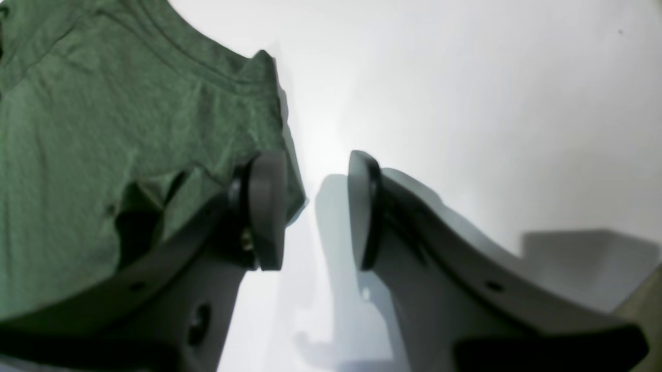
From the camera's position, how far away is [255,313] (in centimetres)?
17.3

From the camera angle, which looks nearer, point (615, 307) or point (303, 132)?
point (615, 307)

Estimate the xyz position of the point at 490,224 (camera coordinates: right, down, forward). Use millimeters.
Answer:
(74, 18, 131)

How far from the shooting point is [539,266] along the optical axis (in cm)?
12.3

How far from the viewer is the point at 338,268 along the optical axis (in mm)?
156

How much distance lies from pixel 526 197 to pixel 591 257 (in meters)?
0.033

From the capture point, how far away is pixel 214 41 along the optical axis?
0.608 feet

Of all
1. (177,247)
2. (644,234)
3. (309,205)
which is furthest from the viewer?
(309,205)

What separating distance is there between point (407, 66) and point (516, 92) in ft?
0.176

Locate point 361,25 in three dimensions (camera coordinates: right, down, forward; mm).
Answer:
(17, -93, 162)

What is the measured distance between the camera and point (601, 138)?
0.378 feet

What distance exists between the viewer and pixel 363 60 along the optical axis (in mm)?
160

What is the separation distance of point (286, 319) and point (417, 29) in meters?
0.177

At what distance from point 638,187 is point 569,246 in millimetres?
34

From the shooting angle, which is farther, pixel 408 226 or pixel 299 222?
pixel 299 222

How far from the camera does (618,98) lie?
0.370 ft

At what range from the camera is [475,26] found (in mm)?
138

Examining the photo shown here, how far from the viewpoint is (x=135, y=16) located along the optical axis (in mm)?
215

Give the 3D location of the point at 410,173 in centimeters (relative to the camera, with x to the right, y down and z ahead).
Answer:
(4.1, -0.6, 14.6)

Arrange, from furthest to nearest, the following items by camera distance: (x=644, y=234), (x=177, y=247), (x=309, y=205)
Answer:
(x=309, y=205), (x=644, y=234), (x=177, y=247)

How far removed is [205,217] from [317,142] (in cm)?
9.5

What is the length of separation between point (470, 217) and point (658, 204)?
6.7cm

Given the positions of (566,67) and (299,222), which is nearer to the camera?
(566,67)
